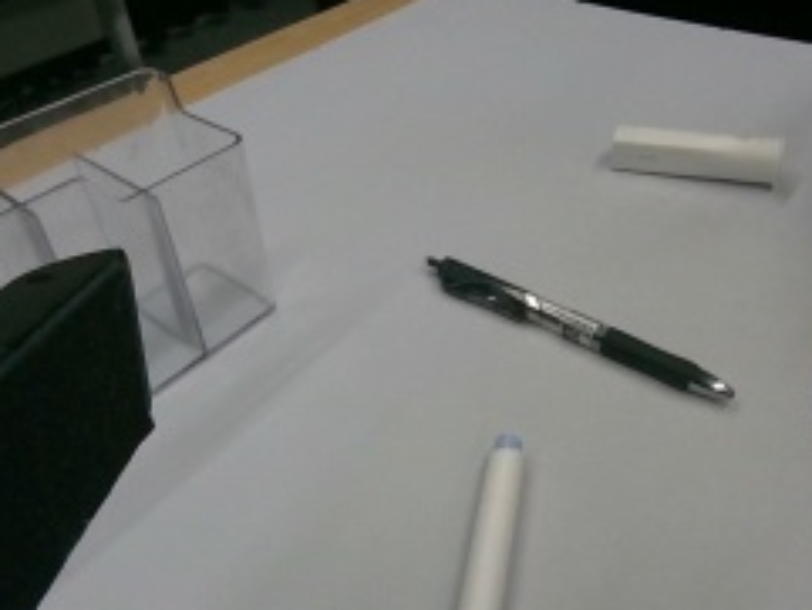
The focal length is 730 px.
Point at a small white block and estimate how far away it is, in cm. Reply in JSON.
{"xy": [655, 149], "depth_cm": 40.3}
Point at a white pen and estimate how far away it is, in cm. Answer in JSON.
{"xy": [493, 537], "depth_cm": 23.2}
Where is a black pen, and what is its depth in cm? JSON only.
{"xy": [470, 284], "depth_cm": 33.5}
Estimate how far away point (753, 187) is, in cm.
39.7
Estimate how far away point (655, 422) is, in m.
0.279
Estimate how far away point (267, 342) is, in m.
0.323
